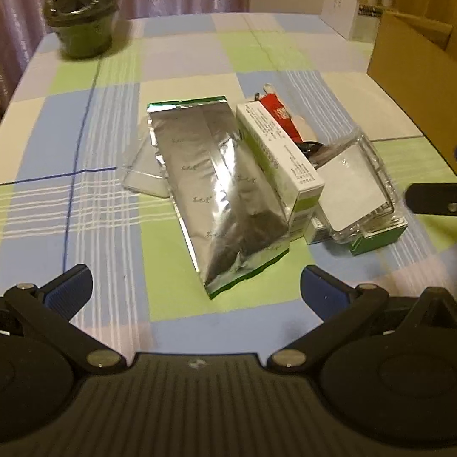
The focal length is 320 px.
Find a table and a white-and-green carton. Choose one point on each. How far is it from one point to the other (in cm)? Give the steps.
Table: pixel (53, 157), depth ≈ 34.7 cm
White-and-green carton: pixel (276, 156), depth ≈ 25.0 cm
Offset in the image plane ≈ 23.4 cm
Depth offset = 34.7 - 25.0 = 9.7 cm
Straight-line distance = √(offset in the image plane² + depth offset²) = √(23.4² + 9.7²) = 25.3 cm
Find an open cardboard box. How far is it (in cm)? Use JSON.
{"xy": [445, 90], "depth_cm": 31.4}
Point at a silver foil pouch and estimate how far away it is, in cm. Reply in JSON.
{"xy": [219, 192], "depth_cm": 25.3}
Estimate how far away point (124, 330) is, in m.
0.226
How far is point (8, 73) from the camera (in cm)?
135.4
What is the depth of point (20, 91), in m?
0.443
